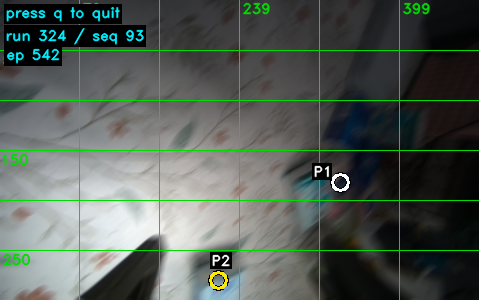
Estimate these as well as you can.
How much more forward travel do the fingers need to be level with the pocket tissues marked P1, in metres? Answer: 0.130 meters
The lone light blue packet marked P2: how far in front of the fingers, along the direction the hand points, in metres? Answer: 0.031 meters
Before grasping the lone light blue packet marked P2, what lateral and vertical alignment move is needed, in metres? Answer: 0.020 meters to the left and 0.095 meters down
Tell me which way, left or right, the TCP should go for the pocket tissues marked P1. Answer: right
